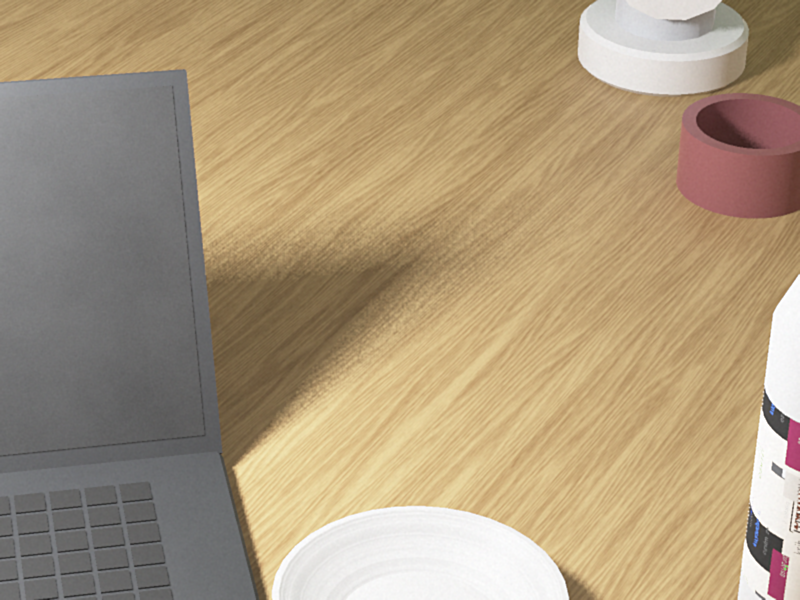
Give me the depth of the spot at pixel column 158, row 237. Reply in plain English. In camera coordinates, the spot at pixel column 158, row 237 has a depth of 4.2ft.
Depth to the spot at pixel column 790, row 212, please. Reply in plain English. The distance from the camera to the spot at pixel column 790, row 212 is 5.1ft.
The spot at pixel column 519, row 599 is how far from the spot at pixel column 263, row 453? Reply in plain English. Going straight from the spot at pixel column 263, row 453 to the spot at pixel column 519, row 599 covers 0.6ft.
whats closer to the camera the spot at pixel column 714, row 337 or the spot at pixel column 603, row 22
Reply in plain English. Of the spot at pixel column 603, row 22 and the spot at pixel column 714, row 337, the one nearer the lens is the spot at pixel column 714, row 337.
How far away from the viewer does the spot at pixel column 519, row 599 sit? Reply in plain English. The spot at pixel column 519, row 599 is at a depth of 3.9ft.
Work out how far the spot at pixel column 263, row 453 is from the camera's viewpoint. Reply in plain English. The estimated depth of the spot at pixel column 263, row 453 from the camera is 4.3ft.
